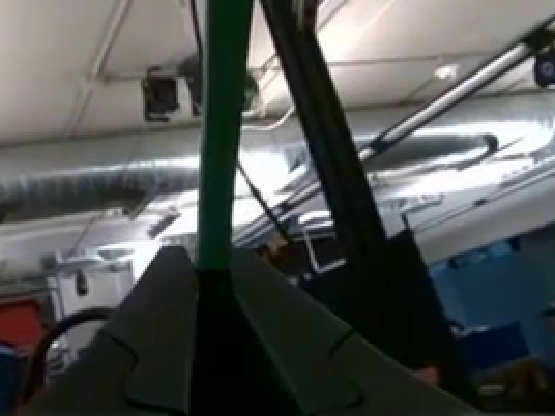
> How far is it from the surface at 36,197 over to the slim green handle @ 224,27 in feet?
15.6
> Is the surface at 168,123 more than 9 feet from where the picture was taken?
yes
